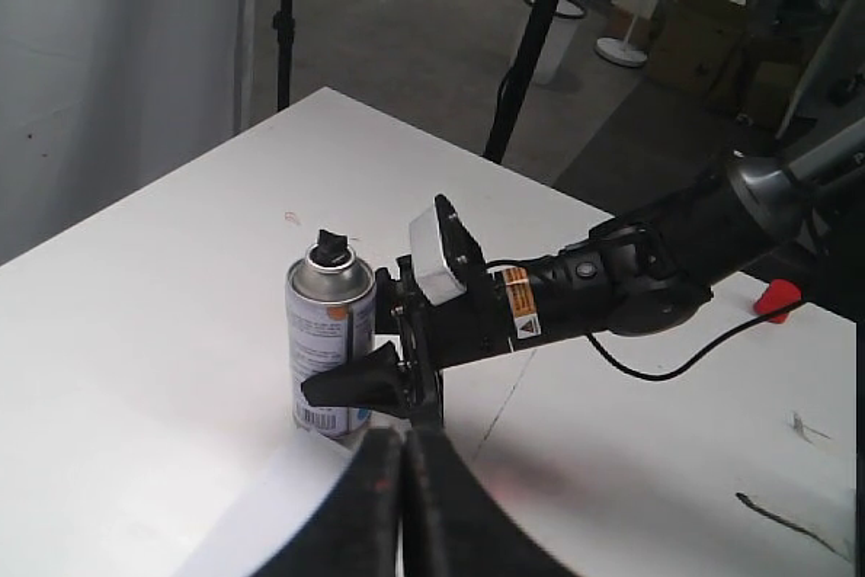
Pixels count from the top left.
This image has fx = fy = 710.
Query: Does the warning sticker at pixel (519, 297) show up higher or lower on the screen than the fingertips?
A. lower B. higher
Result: B
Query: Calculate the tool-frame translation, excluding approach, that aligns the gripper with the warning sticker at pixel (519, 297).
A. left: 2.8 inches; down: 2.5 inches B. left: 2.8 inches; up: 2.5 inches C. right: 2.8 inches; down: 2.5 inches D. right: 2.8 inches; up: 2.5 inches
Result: C
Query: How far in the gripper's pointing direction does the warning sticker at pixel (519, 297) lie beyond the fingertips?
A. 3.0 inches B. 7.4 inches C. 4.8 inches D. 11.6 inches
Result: D
